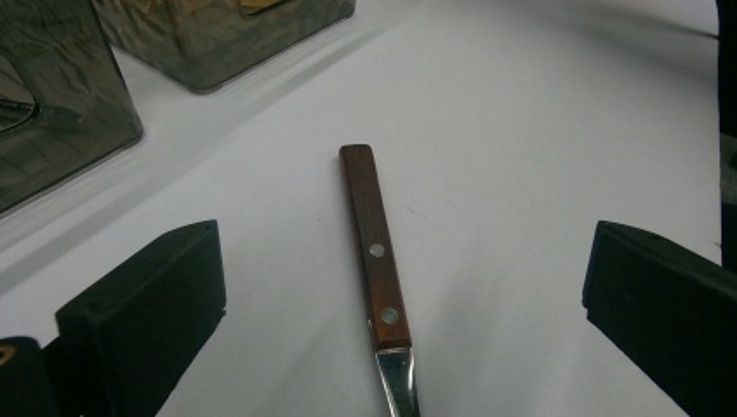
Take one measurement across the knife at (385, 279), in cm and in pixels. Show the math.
Real span ≈ 1.2 cm
Endpoints: (365, 284), (397, 277)
Span in pixels = √((397 − 365)² + (284 − 277)²) = 33 px
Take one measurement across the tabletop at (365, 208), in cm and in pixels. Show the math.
Real span ≈ 32.8 cm
Endpoints: (23, 208), (718, 208)
Span in pixels = 718 − 23 = 695 px
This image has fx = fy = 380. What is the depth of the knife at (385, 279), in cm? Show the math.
Distance from the camera = focal length × real span ÷ span in pixels = 380 × 1.2 ÷ 33 = 13.8 cm
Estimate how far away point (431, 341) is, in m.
0.14
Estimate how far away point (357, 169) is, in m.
0.17
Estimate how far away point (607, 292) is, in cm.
8.0
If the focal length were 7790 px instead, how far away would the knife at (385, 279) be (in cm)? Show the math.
Distance from the camera = focal length × real span ÷ span in pixels = 7790 × 1.2 ÷ 33 = 283.3 cm
